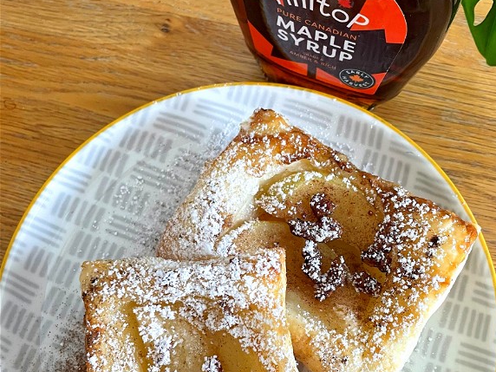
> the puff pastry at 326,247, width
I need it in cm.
6.8 cm
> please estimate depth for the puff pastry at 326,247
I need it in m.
0.361 m
